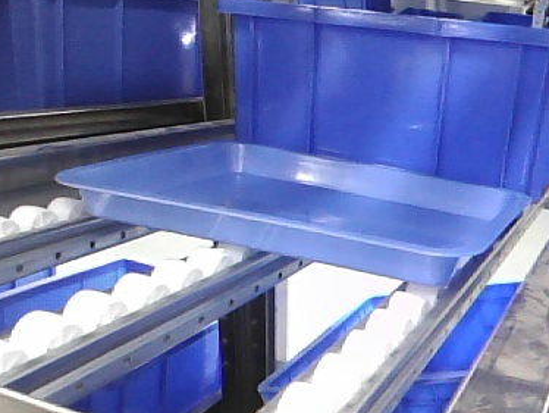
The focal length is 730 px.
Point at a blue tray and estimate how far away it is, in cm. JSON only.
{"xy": [383, 221], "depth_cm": 65.3}
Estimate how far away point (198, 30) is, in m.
0.944
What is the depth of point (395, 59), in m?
0.729
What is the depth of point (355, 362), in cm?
38.3
